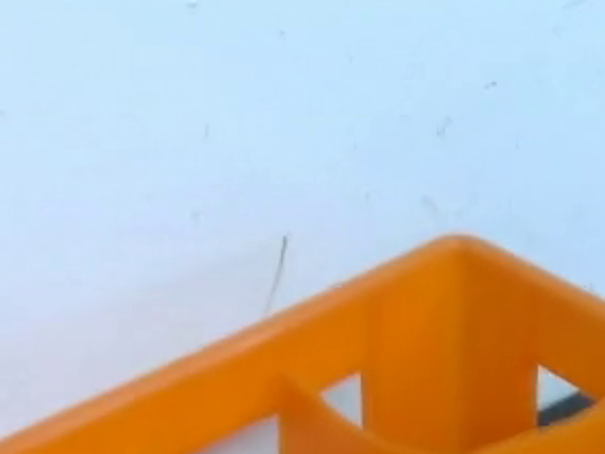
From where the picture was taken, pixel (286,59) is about 0.37 meters away.
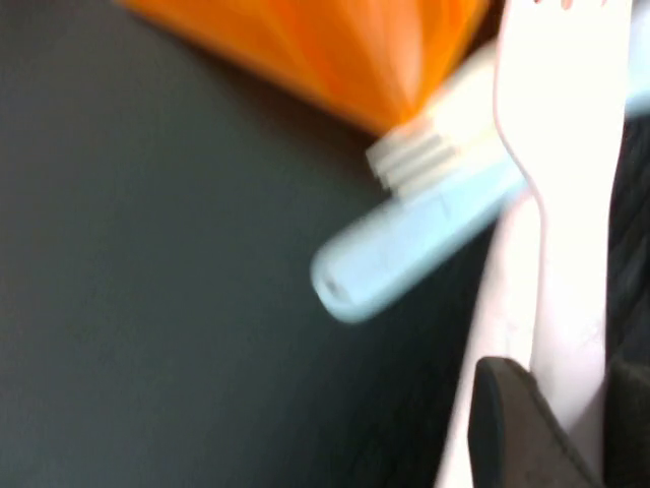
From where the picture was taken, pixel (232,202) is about 0.25 meters away.
